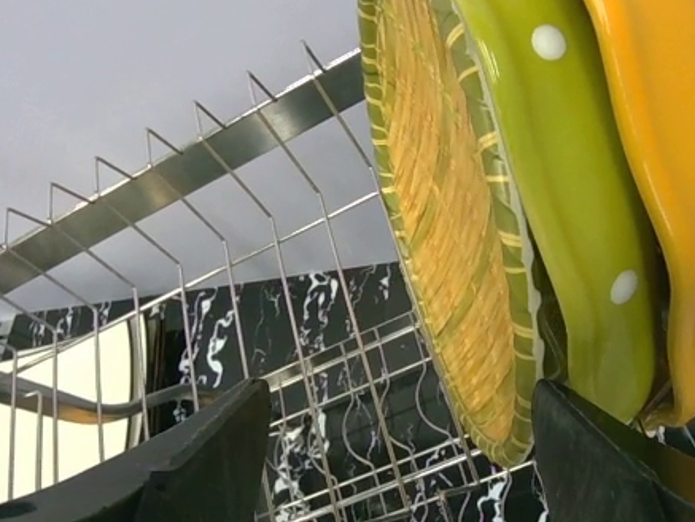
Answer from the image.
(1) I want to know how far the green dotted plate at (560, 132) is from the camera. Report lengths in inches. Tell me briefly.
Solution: Looking through the camera, the green dotted plate at (560, 132) is about 4.4 inches away.
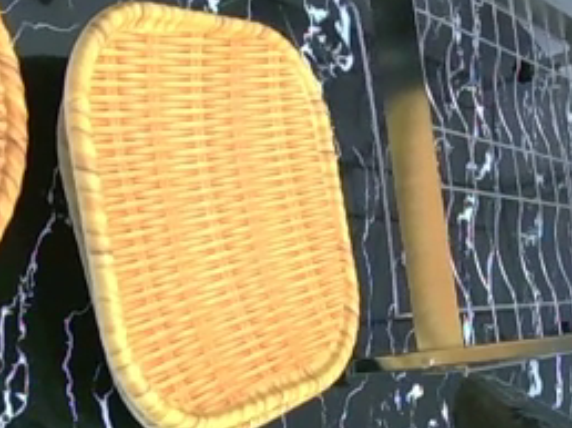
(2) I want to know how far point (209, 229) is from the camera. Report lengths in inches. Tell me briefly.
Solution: Looking through the camera, point (209, 229) is about 17.1 inches away.
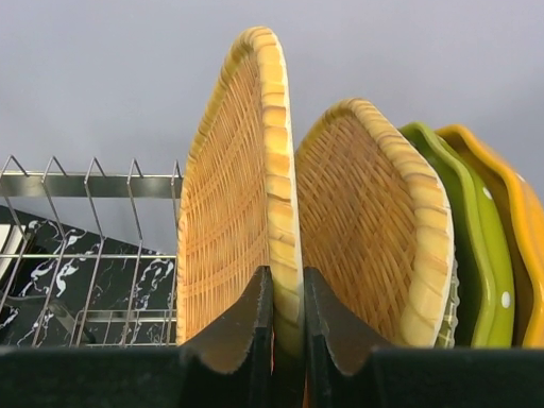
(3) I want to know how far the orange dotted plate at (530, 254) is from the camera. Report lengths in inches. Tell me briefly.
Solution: Looking through the camera, the orange dotted plate at (530, 254) is about 6.2 inches away.
